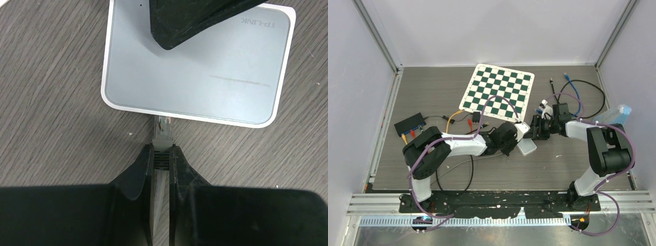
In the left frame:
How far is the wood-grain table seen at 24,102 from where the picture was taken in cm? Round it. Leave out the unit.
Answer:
15
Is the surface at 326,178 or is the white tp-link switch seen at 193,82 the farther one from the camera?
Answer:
surface at 326,178
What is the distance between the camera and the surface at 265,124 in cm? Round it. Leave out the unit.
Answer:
15
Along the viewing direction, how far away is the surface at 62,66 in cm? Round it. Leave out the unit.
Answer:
15
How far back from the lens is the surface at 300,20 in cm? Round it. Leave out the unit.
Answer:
14
